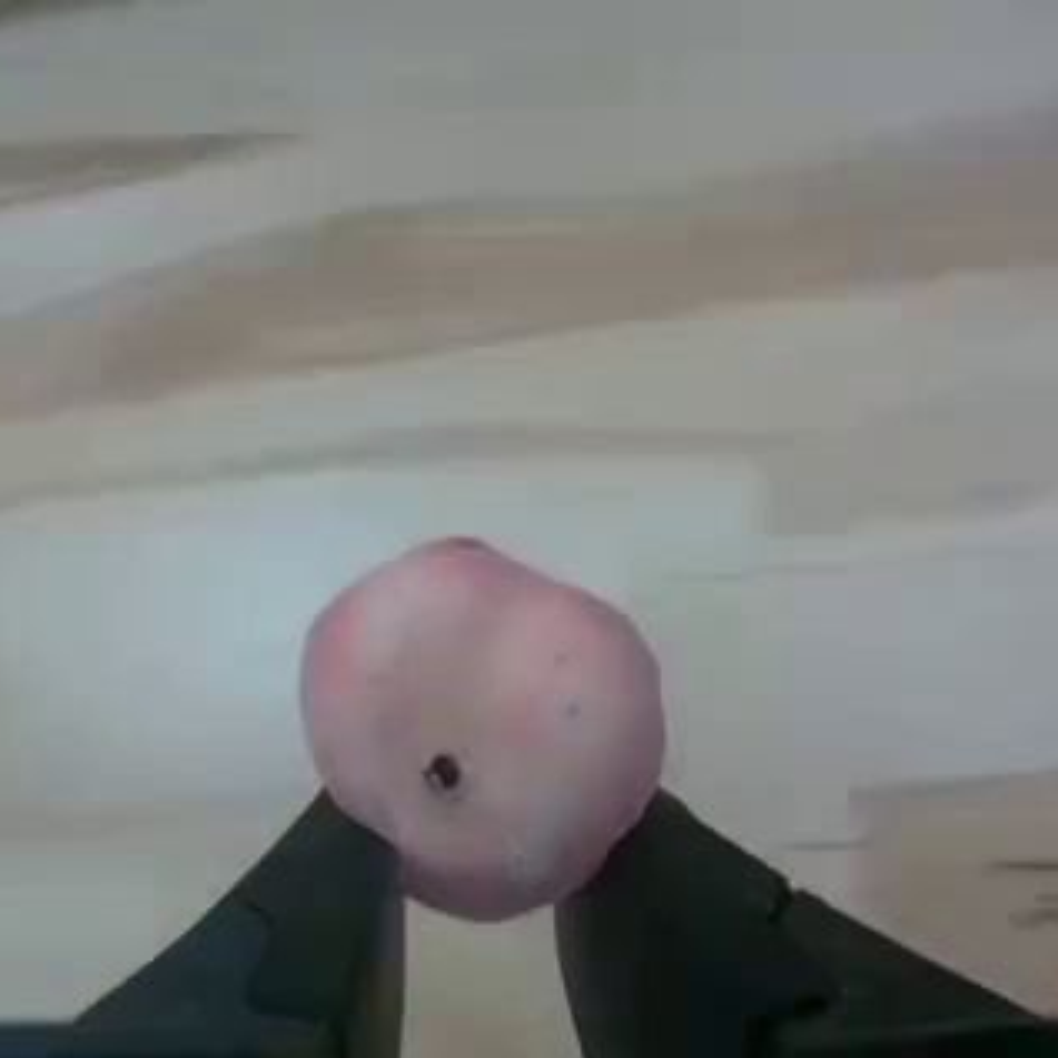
distance from camera to the pink ball?
I'd estimate 83 mm.

will need to grip the pink ball, how wide is it
27 mm, roughly.

